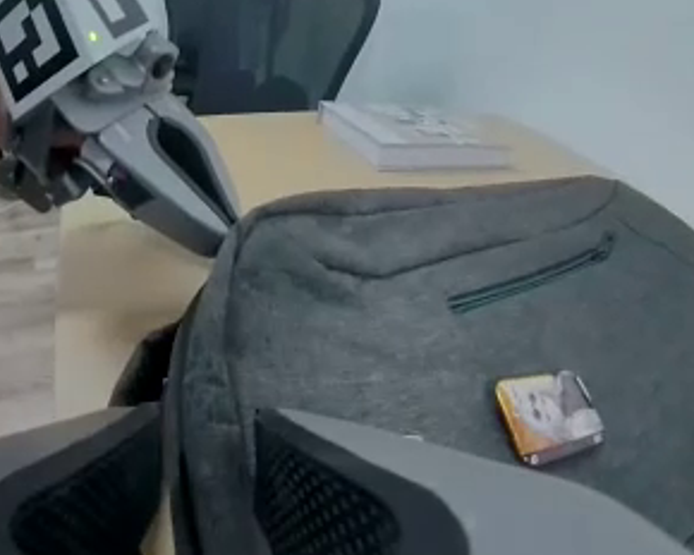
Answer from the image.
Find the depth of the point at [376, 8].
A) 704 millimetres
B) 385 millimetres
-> A) 704 millimetres
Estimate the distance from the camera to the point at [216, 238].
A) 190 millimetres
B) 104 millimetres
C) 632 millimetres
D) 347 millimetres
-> A) 190 millimetres
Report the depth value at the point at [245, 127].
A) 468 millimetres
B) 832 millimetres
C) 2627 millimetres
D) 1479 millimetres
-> A) 468 millimetres
